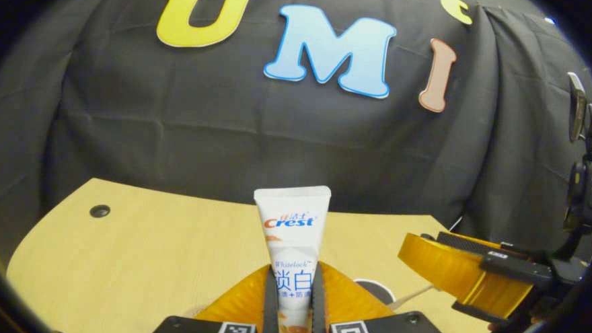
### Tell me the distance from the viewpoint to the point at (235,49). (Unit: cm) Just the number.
59.4

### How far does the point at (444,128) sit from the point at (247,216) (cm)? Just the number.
86.1

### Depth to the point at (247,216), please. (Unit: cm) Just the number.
53.7

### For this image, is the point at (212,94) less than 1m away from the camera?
yes

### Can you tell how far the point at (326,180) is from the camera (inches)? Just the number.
30.2

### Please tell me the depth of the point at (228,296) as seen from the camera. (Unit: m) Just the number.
0.087

